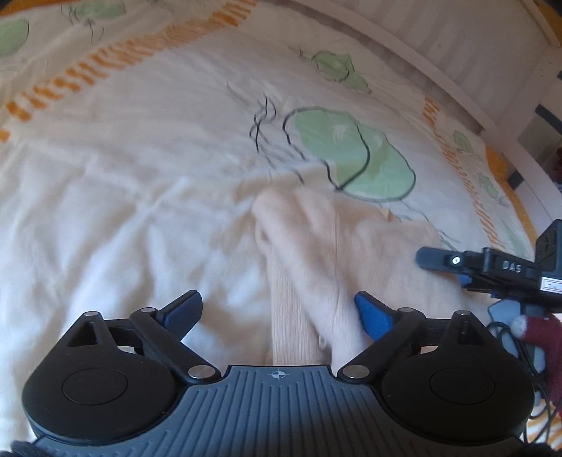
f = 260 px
Q: whats closer to the camera the point at 150,50 or the point at 208,256
A: The point at 208,256
Q: Please report the distance between the lens and the point at 242,46.
A: 498 millimeters
Q: what is distance of the point at 87,182 to the camera
A: 158 millimeters
Q: closer to camera: the point at 462,51 or the point at 169,326?
A: The point at 169,326
Q: What is the depth value of the point at 150,120?
A: 229 millimeters
